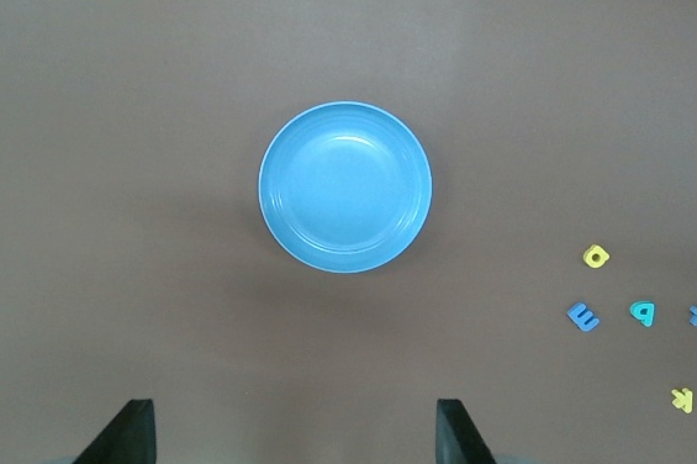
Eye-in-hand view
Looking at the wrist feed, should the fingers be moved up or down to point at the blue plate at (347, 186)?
up
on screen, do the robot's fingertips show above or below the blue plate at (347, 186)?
below
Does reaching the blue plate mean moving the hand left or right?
right
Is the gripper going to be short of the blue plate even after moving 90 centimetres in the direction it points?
no
